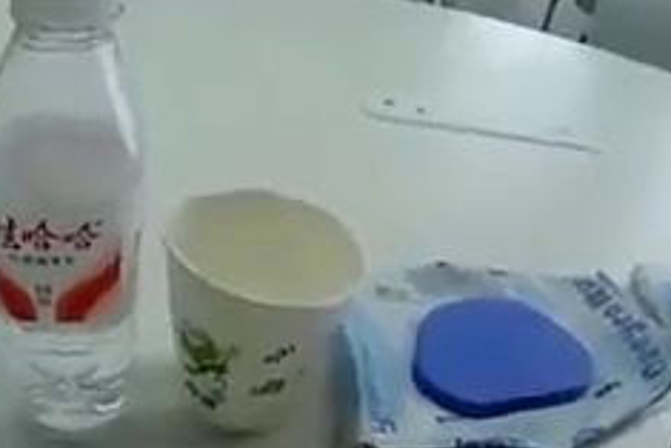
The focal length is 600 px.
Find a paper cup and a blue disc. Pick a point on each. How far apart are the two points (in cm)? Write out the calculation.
Paper cup: pixel (261, 303), depth ≈ 18.9 cm
Blue disc: pixel (498, 366), depth ≈ 29.5 cm
Difference across the image ≈ 11.3 cm
Depth difference = 29.5 - 18.9 = 10.6 cm
Total distance = √(difference across the image² + depth difference²) = √(11.3² + 10.6²) = 15.5 cm
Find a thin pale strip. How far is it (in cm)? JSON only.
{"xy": [483, 124], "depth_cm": 61.6}
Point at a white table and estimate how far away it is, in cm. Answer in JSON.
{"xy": [269, 75], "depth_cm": 57.9}
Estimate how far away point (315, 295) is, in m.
0.23
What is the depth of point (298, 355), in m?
0.21
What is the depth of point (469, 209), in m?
0.45
